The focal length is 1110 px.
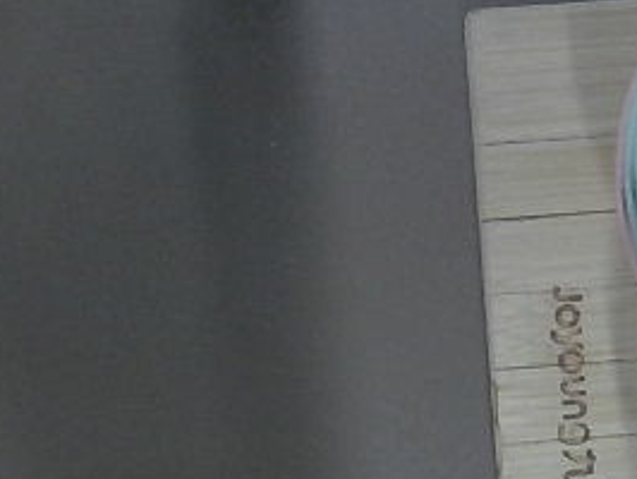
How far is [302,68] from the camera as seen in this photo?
1.147 feet

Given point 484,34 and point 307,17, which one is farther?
point 307,17

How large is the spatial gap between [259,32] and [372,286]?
0.086 metres

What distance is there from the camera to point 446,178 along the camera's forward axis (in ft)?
1.125

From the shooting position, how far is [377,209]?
0.345 meters

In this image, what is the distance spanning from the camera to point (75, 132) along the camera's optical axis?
35.8cm

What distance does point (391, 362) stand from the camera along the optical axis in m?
0.343

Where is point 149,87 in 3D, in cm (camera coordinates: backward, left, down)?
(-35.5, 5.1, -4.7)

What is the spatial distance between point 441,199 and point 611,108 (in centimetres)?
5.9

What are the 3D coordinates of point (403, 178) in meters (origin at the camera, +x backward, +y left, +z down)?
(-0.345, -0.026, -0.019)

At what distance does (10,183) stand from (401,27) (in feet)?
0.425

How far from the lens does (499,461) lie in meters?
0.324

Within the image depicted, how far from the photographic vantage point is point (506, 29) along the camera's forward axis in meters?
0.326

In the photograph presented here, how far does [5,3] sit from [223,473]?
0.160 meters

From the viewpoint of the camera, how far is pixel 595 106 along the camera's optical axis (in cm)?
32.1

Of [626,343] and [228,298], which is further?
[228,298]

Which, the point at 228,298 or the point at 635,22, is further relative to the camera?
the point at 228,298

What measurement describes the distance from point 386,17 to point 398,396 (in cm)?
11.8

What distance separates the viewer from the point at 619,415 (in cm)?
31.8

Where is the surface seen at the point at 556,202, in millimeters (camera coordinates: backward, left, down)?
(-322, -70, -11)

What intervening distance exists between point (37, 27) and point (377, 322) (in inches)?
5.45
